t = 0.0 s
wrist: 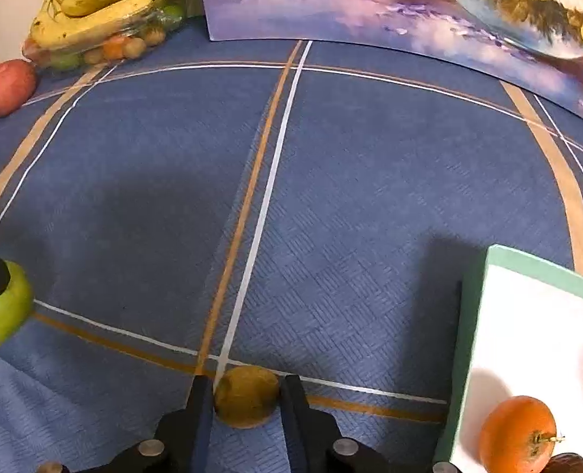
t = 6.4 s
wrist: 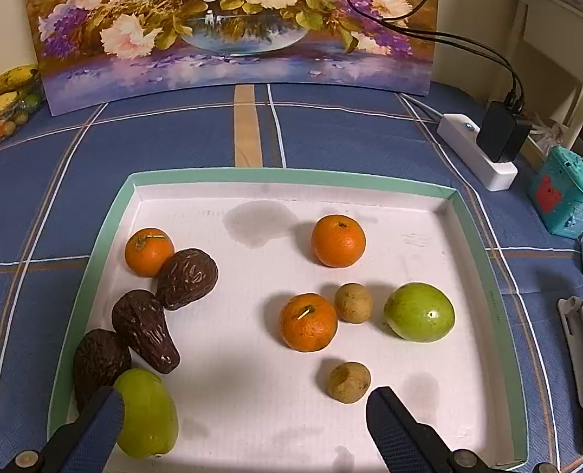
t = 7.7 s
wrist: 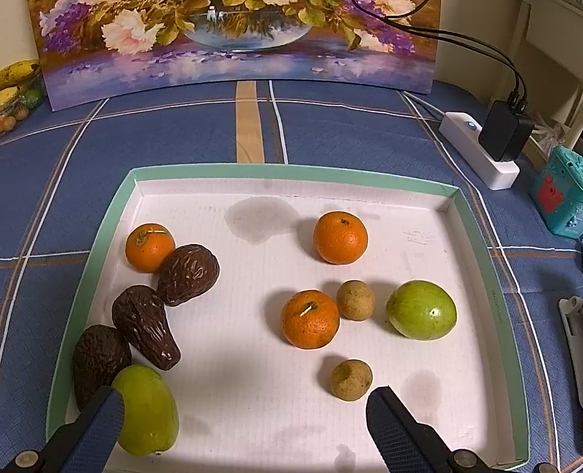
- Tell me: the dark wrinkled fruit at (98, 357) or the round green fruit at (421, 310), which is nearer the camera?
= dark wrinkled fruit
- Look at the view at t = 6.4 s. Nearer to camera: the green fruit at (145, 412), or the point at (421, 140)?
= green fruit at (145, 412)
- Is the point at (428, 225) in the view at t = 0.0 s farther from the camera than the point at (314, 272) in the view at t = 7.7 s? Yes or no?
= No
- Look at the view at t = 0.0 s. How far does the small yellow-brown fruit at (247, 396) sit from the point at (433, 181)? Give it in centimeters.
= 14.9
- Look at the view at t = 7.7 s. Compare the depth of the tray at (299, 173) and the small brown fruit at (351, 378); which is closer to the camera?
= small brown fruit
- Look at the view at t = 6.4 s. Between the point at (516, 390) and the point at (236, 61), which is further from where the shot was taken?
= point at (236, 61)
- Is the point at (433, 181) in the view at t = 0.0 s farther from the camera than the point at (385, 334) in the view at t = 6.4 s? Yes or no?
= No
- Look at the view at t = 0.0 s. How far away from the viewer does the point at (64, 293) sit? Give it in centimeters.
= 14.8
